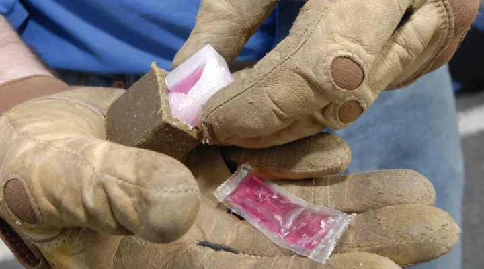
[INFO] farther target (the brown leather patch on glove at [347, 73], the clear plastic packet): The clear plastic packet
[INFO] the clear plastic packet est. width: 28 mm
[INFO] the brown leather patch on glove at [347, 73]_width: 18 mm
